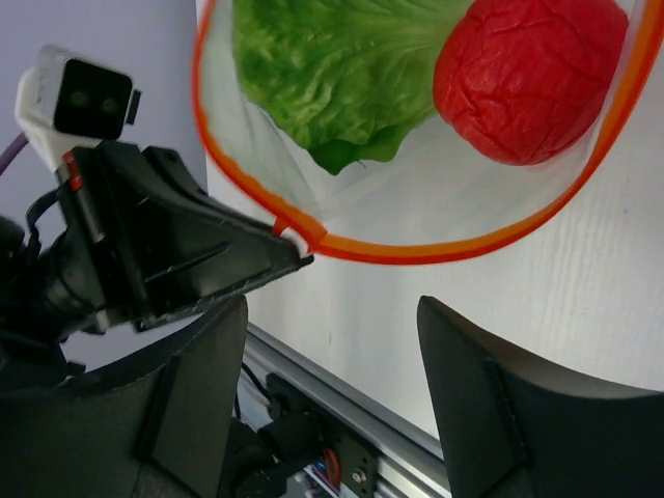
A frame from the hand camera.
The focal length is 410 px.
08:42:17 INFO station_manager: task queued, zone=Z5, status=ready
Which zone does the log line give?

The log line gives zone Z5.

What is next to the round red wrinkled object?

A green leafy item

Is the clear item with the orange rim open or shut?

It is open.

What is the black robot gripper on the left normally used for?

Gripping and holding things

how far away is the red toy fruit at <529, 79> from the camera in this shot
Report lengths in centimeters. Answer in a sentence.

Relative to the camera, the red toy fruit at <529, 79> sits at a depth of 15.1 cm.

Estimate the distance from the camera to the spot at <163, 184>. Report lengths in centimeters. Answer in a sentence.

Relative to the camera, the spot at <163, 184> sits at a depth of 20.8 cm.

